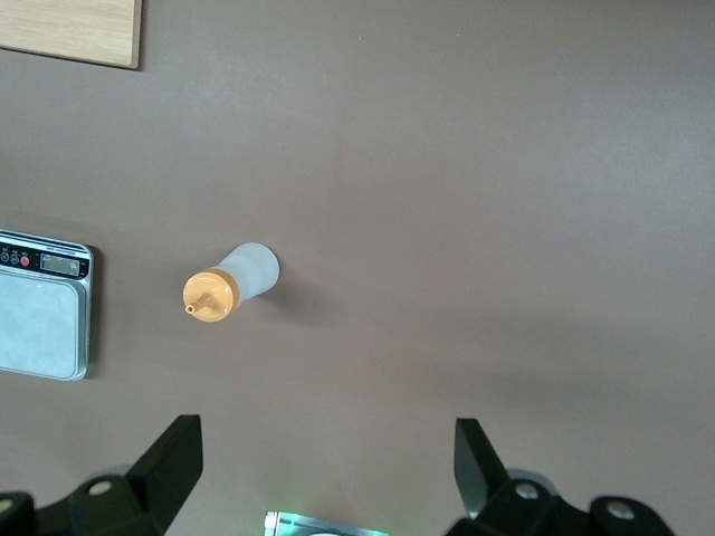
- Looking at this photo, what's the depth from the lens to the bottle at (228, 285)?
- About 437mm.
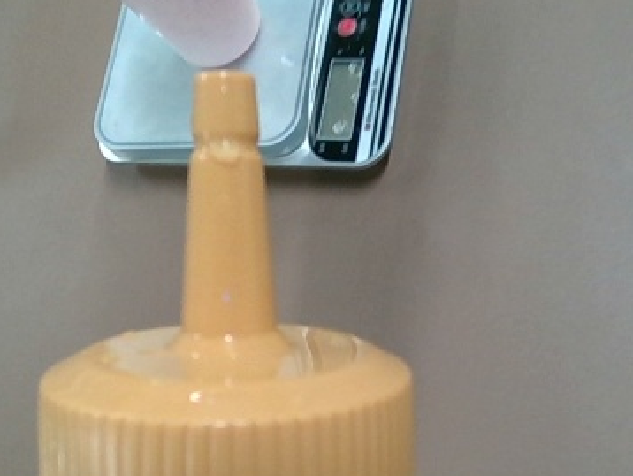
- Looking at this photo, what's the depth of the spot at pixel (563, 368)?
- About 354mm.
